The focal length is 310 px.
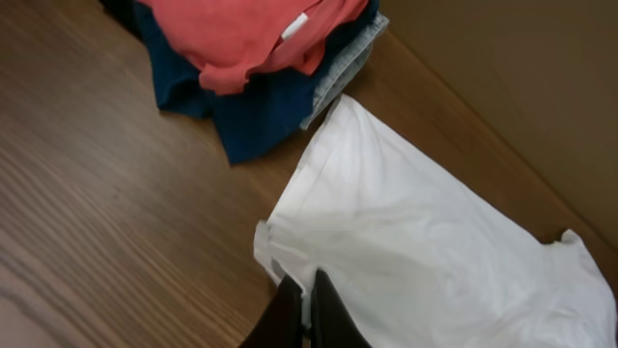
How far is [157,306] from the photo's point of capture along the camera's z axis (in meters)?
0.324

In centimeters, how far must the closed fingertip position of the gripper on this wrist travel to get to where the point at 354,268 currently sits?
33.4

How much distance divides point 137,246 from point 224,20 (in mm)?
248

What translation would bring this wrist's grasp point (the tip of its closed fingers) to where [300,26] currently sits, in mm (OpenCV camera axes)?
(-8, -182, 218)

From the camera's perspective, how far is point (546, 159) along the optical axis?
0.558 meters

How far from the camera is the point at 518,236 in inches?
20.80

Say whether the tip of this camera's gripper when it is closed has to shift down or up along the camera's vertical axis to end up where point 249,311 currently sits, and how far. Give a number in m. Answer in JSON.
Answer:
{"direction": "down", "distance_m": 0.122}

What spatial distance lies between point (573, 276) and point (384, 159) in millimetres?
397

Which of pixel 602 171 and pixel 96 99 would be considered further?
pixel 602 171

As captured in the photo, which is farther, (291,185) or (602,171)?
(602,171)

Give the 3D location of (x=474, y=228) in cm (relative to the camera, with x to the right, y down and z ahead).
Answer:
(26.4, 8.7, 49.9)

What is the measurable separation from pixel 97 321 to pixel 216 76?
265mm

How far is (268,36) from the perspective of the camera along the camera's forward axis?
0.305m

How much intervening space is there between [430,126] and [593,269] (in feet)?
1.286

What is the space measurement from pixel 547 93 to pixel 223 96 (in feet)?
1.566

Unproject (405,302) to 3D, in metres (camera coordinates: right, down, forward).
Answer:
(0.130, 0.173, 0.424)

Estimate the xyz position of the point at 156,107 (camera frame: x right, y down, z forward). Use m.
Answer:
(-0.183, -0.080, 0.375)

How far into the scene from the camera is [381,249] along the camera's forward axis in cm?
43.0

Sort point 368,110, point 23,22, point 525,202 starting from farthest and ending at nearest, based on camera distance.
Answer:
point 525,202 → point 368,110 → point 23,22

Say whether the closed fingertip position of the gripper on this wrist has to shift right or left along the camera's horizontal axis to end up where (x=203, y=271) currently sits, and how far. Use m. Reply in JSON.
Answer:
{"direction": "left", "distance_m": 0.117}

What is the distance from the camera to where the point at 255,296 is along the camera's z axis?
0.360 meters

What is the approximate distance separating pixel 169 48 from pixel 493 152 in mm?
544

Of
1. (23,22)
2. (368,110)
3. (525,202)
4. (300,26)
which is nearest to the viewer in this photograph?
(300,26)

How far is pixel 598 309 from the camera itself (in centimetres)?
53.6

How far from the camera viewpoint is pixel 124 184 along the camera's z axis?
0.342m

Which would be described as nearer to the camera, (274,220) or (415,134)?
(274,220)

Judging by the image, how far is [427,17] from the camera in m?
0.498
